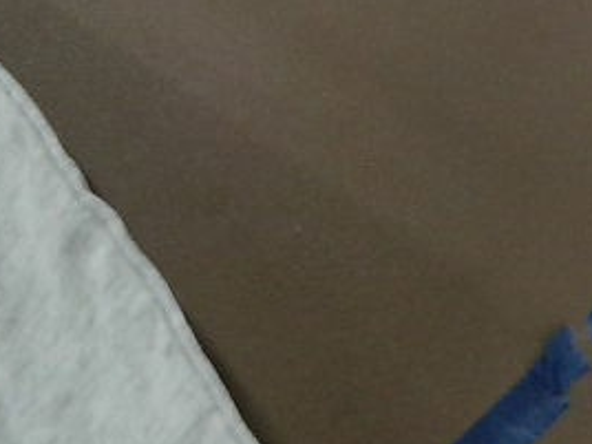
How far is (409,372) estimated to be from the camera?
0.685 feet

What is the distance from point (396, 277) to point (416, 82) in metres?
0.040

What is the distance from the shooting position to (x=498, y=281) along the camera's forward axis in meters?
0.209

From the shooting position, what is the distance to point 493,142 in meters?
0.211

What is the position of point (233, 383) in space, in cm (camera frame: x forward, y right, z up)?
(20.9, -1.3, -3.2)

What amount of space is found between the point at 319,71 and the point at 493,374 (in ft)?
0.229

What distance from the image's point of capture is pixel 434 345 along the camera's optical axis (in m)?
0.209

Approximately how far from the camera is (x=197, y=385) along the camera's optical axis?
0.196 m

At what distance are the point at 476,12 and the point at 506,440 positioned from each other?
0.086 metres

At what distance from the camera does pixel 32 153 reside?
208mm

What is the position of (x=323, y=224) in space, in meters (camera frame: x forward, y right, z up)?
(0.210, 0.006, 0.000)

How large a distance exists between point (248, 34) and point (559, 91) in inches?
2.55

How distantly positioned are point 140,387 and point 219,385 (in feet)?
0.053

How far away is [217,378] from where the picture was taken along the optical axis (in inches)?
7.77

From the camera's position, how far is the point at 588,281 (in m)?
0.209

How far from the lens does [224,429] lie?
0.635ft

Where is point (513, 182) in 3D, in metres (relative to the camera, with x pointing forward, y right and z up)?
(0.210, 0.044, 0.008)

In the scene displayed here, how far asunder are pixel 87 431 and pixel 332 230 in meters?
0.063
